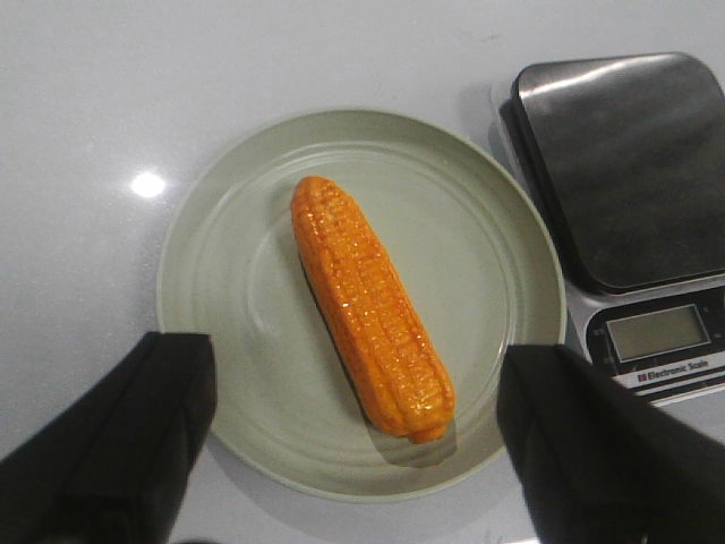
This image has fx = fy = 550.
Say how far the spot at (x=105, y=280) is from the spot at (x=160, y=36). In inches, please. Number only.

6.2

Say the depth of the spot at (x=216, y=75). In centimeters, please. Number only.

33.3

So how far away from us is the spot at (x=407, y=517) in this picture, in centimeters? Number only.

26.0

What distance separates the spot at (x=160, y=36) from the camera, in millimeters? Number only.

339

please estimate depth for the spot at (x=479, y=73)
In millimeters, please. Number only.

365

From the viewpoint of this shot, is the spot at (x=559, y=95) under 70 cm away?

yes

